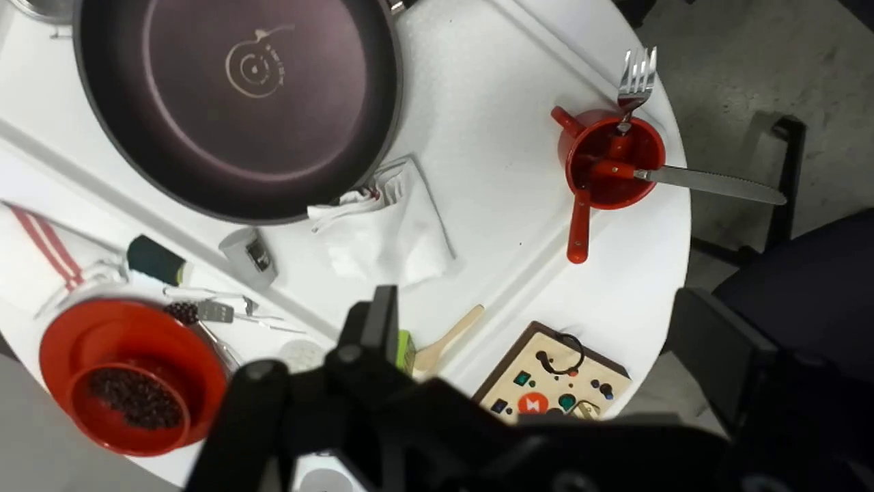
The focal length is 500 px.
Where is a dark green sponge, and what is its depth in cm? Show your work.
Position in the image: (152, 260)
Opposite edges: (127, 248), (183, 271)
Size in the image = sqrt((183 - 127)^2 + (271 - 248)^2) = 61 px
Actual size: about 7.3 cm
Distance from the camera = focal length * actual size / size in the image = 500 * 7.3 / 61 = 59.8 cm
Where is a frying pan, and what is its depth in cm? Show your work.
Position in the image: (240, 122)
Opposite edges: (93, 112), (399, 112)
Size in the image = 399 - 93 = 306 px
Actual size: about 30.6 cm
Distance from the camera = focal length * actual size / size in the image = 500 * 30.6 / 306 = 50.0 cm
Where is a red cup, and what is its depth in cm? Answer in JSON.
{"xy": [651, 146], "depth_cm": 46.6}
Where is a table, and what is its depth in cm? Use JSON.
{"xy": [625, 266], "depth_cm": 59.5}
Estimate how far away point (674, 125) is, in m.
0.530
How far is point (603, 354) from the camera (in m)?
0.646
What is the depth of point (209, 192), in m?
0.554
